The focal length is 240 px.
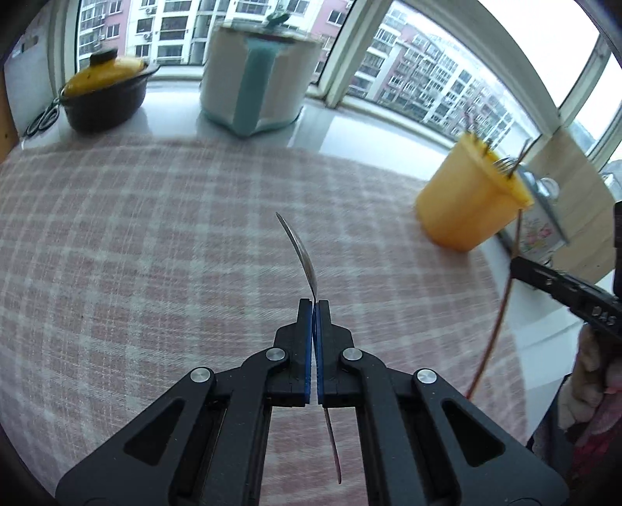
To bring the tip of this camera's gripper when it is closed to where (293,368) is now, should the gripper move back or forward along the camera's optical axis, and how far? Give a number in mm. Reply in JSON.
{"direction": "back", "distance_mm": 55}

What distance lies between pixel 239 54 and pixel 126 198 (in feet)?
0.675

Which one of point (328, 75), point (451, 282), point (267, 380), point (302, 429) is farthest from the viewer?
point (328, 75)

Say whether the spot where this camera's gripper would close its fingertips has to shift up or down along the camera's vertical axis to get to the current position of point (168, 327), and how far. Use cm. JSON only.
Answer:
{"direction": "down", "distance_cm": 2.8}

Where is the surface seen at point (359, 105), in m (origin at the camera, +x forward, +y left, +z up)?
(0.492, -0.112, 0.332)

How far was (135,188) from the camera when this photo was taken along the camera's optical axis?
200mm

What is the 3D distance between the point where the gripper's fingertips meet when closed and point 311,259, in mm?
101

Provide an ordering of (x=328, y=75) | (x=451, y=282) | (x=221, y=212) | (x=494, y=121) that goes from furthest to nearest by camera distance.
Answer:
(x=494, y=121) > (x=328, y=75) > (x=451, y=282) > (x=221, y=212)

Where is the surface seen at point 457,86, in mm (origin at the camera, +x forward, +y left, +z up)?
(465, -404, 441)

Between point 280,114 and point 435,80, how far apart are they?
0.468 m

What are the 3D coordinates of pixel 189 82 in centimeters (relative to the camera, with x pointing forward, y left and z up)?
(36.1, 25.1, 33.6)

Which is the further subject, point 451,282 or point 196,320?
point 451,282

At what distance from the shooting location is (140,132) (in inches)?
9.76

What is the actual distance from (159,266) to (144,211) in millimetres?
66

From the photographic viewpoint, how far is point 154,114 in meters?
0.278

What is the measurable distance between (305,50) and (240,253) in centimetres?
26.5

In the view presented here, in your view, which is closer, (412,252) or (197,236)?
(197,236)

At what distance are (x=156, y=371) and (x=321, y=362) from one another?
0.137 meters

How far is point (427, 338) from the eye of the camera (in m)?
0.222

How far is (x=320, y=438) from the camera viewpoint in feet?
0.461

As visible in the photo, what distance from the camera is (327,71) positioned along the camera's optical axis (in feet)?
1.391

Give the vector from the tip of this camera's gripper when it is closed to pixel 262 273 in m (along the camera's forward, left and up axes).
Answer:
(0.074, 0.042, 0.011)

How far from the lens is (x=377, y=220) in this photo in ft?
0.966

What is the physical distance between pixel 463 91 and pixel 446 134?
0.166 meters

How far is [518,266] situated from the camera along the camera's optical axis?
13.6cm

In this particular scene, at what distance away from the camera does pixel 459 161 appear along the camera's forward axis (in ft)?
0.812
